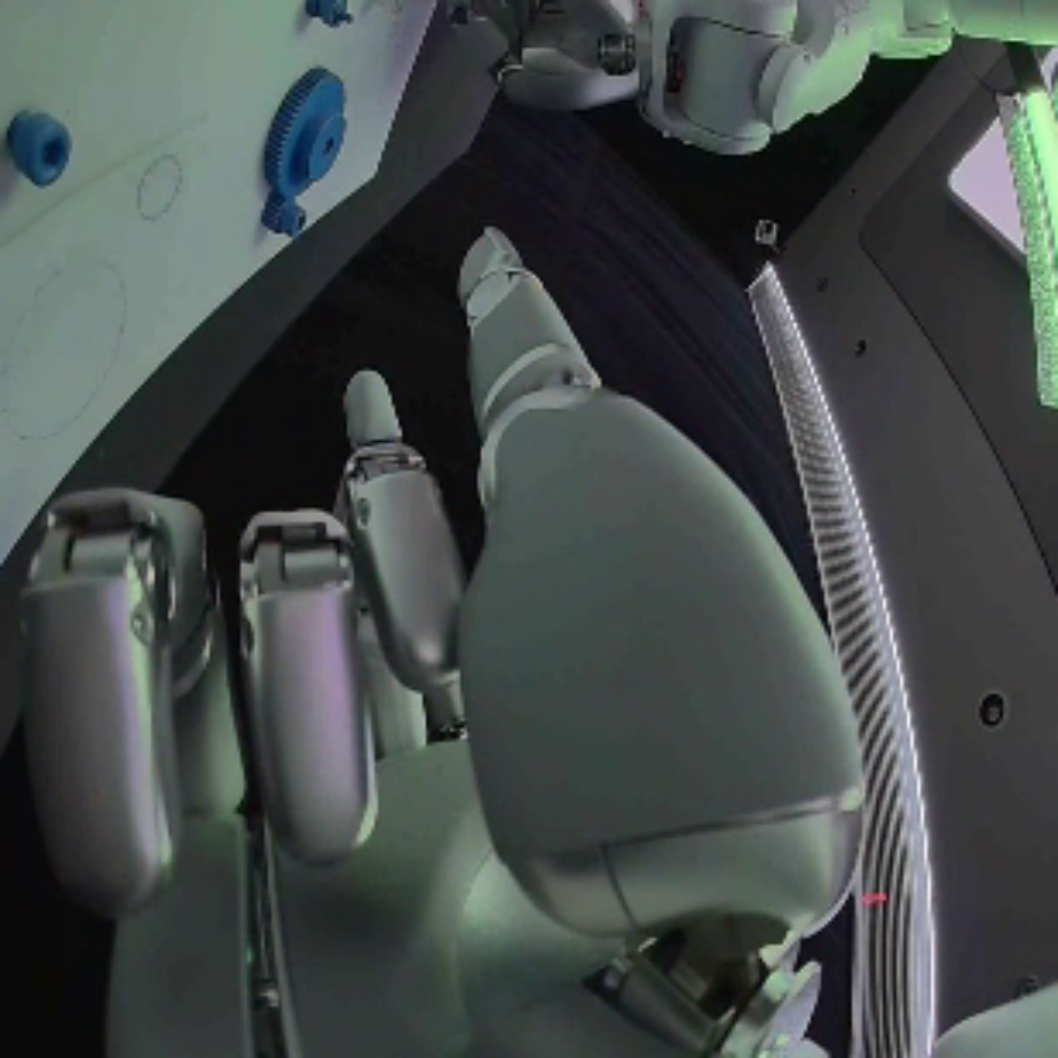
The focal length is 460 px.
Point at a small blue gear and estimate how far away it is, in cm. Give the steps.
Pixel: (307, 132)
Edge pixels: (263, 221), (335, 77)
Span in the image = √((335 - 263)² + (221 - 77)²) = 161 px
Physical span ≈ 7.7 cm
Distance from the camera = focal length × physical span / span in the image = 460 × 7.7 / 161 = 22.0 cm
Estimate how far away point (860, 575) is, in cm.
135.6
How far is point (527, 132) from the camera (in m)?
1.72
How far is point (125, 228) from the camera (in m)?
0.13
